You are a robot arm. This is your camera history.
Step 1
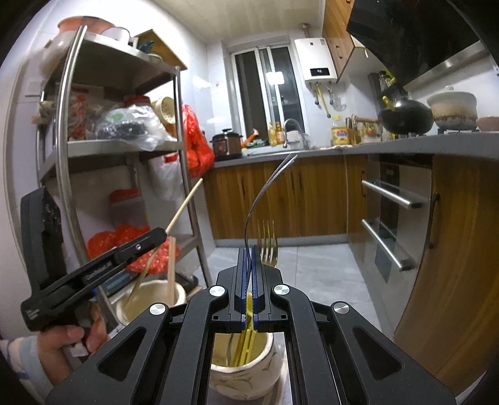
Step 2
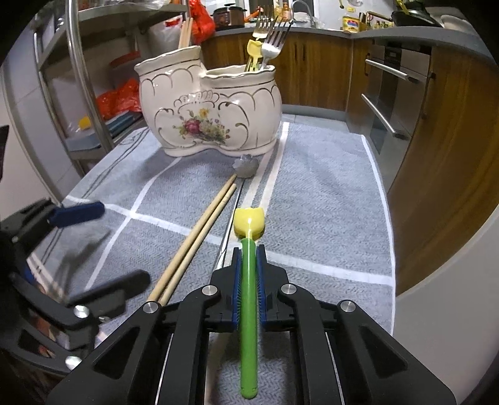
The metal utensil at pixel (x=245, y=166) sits 0.19 m from the camera.
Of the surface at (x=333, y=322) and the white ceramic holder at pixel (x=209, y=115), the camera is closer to the surface at (x=333, y=322).
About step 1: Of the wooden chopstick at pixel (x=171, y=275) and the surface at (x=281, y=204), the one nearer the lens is the wooden chopstick at pixel (x=171, y=275).
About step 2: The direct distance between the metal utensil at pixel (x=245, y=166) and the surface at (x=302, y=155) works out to 0.07 m.
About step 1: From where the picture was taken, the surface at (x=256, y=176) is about 1.52 m away.
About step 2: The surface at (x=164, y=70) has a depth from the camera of 0.15 m.
